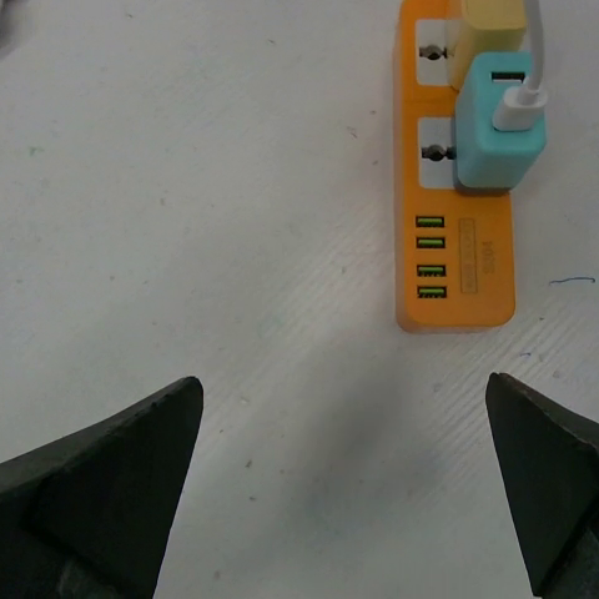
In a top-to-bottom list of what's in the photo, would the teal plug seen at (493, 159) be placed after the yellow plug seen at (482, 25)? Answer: yes
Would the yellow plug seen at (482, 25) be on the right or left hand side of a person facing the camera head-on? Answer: left
